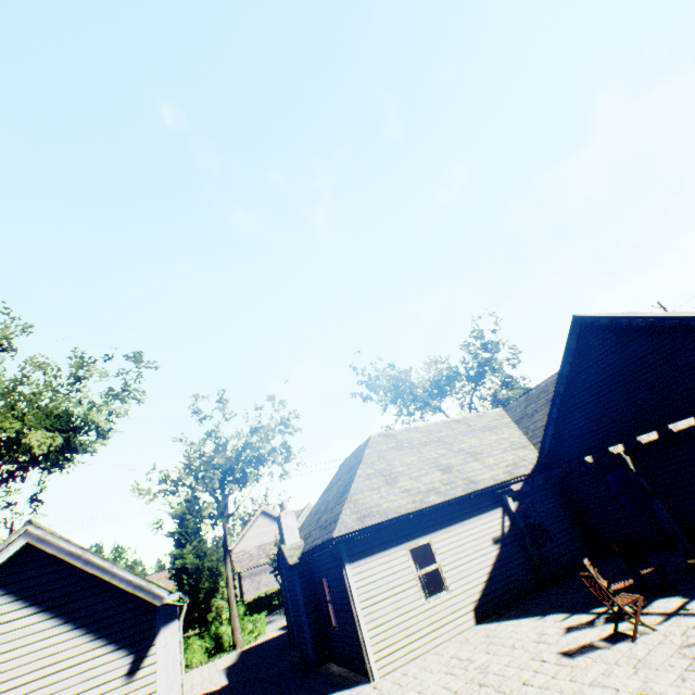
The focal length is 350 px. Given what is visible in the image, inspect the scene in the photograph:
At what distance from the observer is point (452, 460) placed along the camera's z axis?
605 inches

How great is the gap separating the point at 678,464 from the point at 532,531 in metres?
5.33

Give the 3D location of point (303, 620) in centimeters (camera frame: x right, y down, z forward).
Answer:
(-158, 984, 1252)

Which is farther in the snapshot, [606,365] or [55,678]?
[606,365]

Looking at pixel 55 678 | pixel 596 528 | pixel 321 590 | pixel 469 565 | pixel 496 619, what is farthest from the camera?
pixel 596 528

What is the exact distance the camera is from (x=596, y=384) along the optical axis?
42.9ft

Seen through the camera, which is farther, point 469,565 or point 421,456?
point 421,456

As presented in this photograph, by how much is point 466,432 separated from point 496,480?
17.5 feet

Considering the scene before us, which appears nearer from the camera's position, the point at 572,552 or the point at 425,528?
the point at 425,528

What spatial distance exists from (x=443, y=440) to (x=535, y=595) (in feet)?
24.3

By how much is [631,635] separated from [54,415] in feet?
97.0

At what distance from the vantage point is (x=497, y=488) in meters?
13.1

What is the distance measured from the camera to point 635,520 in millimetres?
12219

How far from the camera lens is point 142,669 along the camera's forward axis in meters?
7.78

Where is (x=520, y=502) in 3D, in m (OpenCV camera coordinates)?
(6.74, 6.03, 13.53)

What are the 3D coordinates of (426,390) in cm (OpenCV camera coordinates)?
(893, 486, 3941)

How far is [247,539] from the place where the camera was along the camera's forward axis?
50.2 meters

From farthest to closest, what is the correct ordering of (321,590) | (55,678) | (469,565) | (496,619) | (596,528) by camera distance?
(596,528)
(321,590)
(469,565)
(496,619)
(55,678)

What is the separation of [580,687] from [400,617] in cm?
535

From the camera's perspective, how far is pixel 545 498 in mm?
14016

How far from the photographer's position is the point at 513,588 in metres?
11.5

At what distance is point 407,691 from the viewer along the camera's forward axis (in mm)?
7766

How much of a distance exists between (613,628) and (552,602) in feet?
11.7
